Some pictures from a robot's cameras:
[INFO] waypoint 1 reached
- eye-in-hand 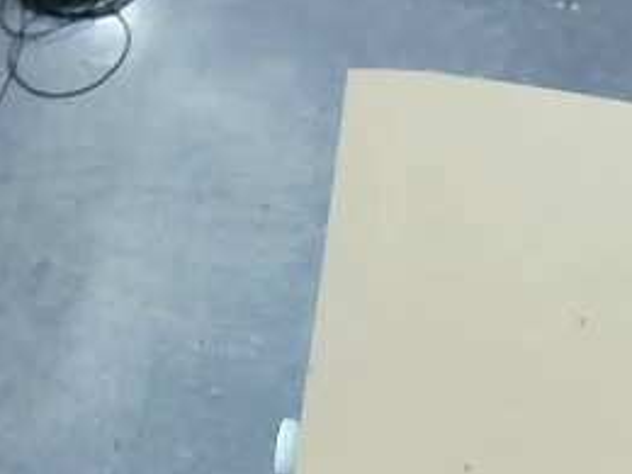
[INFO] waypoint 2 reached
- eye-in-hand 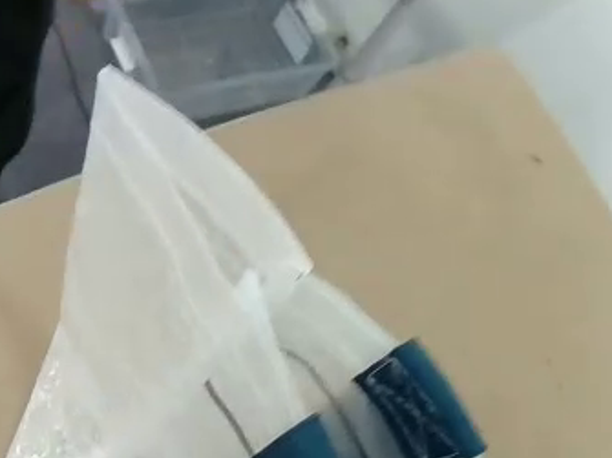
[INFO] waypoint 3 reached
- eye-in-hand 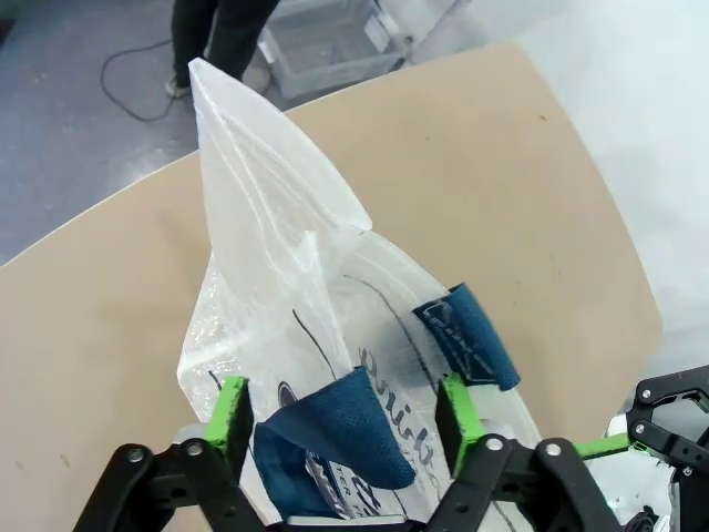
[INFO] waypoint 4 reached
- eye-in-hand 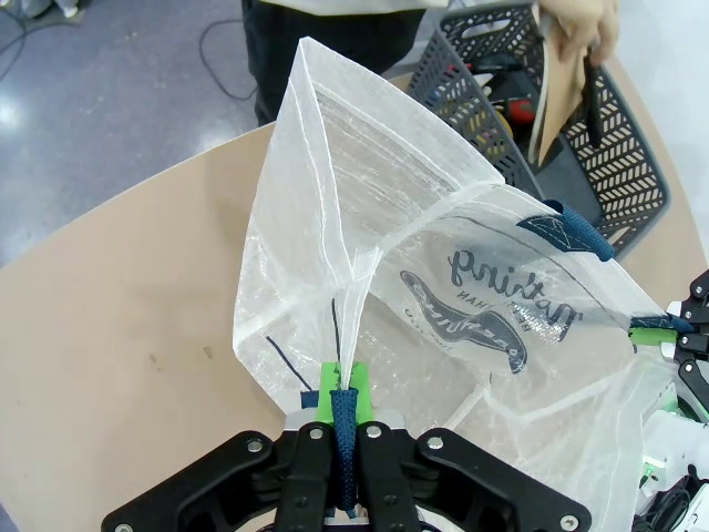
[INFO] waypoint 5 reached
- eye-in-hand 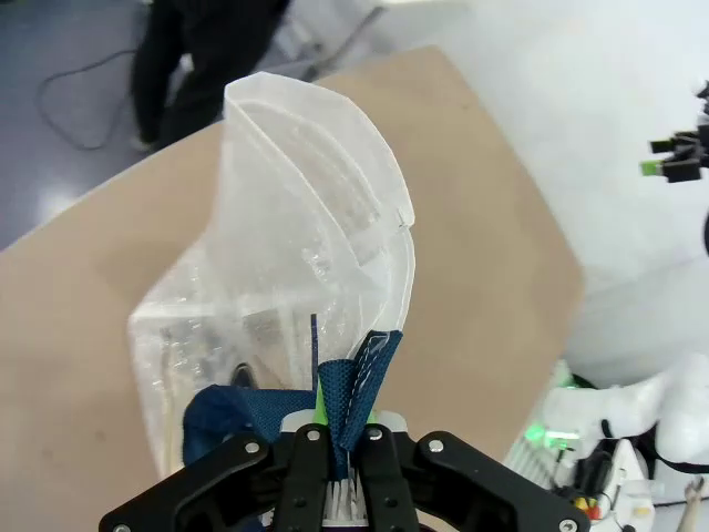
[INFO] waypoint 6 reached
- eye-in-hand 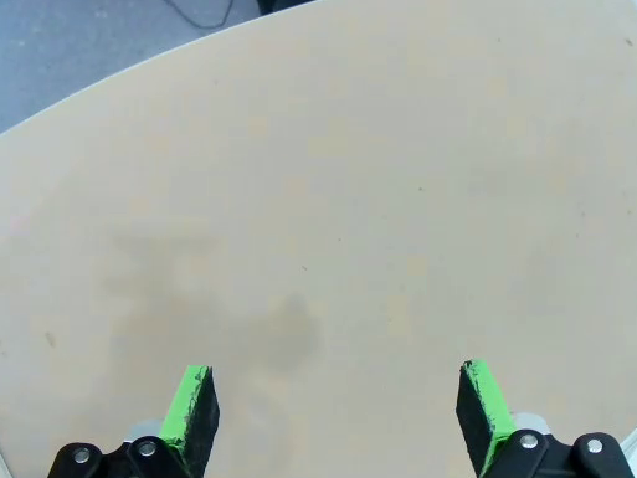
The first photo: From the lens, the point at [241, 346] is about 1.42 meters away.
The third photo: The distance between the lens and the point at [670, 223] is 0.99 meters.
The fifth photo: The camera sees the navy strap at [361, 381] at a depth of 0.12 meters.
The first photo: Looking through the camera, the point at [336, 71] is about 1.70 meters away.
